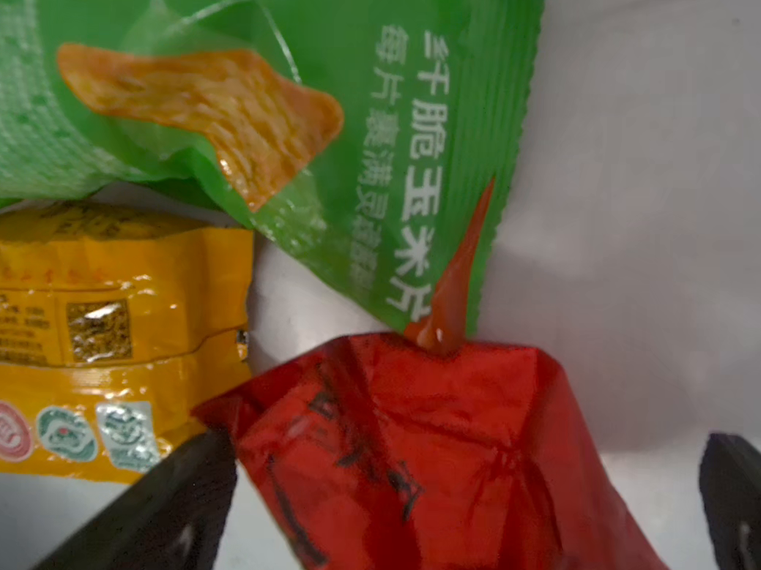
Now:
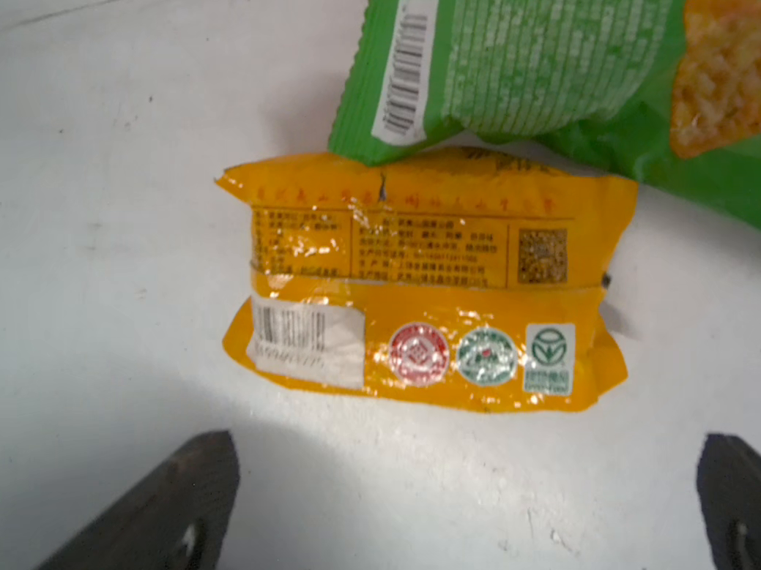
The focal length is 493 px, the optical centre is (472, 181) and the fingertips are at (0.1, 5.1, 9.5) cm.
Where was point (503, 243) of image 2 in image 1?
[53, 318]
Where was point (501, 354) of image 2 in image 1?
[78, 433]
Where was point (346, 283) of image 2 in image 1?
out of view
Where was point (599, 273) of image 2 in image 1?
[191, 334]
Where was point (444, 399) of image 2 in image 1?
[49, 470]
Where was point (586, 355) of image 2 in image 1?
[176, 430]
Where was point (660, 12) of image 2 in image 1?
[40, 75]
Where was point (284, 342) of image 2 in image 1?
out of view
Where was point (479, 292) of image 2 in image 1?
[39, 370]
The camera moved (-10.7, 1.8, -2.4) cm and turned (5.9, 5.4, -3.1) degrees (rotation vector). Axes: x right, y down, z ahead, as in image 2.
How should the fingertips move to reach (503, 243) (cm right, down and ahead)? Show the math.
Match in image 1: (53, 318)
Lens distortion: small
Without the rotation = (53, 318) rotated by (-5.9, -5.4, 3.1) degrees = (-61, 363)
Shift in x = -61 - 503 = -564 px
Pixels from centre = -61 - 472 = -533 px
Depth = (focal length * move right - pixels from centre * move ahead) / shift = (493 * (-10.7) - (-533) * (-2.4)) / (-564) = (-5275.1 - 1279.2) / (-564) = -6554.3 / (-564) = 11.6 cm
Right of the camera = (x - centre x) * depth / focal length = (503 - 472) * 11.6 / 493 = 0.7 cm
Down from the camera = (y - centre y) * depth / focal length = (243 - 181) * 11.6 / 493 = 1.5 cm
Offset = (right, down, depth) - fingertips = (0.7, 1.5, 11.6) - (0.1, 5.1, 9.5) = (0.6, -3.6, 2.1) cm
Between the fingers? no
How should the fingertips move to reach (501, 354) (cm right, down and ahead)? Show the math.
Match in image 1: (78, 433)
Lens distortion: small
Without the rotation = (78, 433) rotated by (-5.9, -5.4, 3.1) degrees = (-51, 501)
Shift in x = -51 - 501 = -552 px
Pixels from centre = -51 - 472 = -523 px
Depth = (focal length * move right - pixels from centre * move ahead) / shift = (493 * (-10.7) - (-523) * (-2.4)) / (-552) = (-5275.1 - 1255.2) / (-552) = -6530.3 / (-552) = 11.8 cm
Right of the camera: about 0.7 cm
Down from the camera: about 3.9 cm
Offset = (right, down, depth) - fingertips = (0.7, 3.9, 11.8) - (0.1, 5.1, 9.5) = (0.6, -1.2, 2.3) cm
Between the fingers? no
